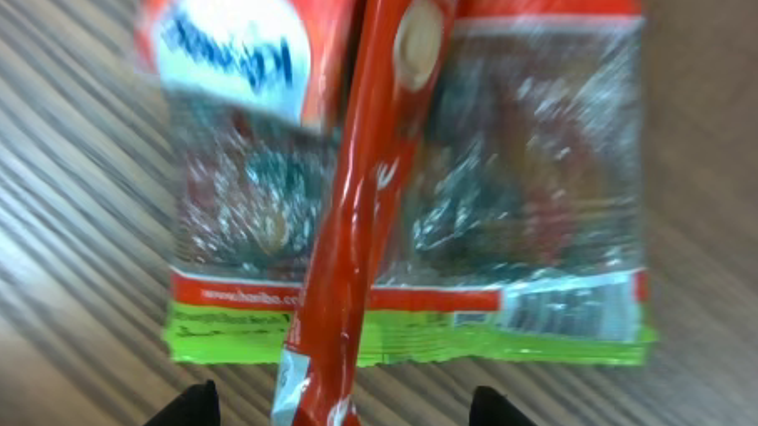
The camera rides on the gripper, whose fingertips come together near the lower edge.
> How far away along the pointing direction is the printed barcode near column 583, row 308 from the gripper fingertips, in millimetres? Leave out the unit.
47
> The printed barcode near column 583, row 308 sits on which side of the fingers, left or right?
right
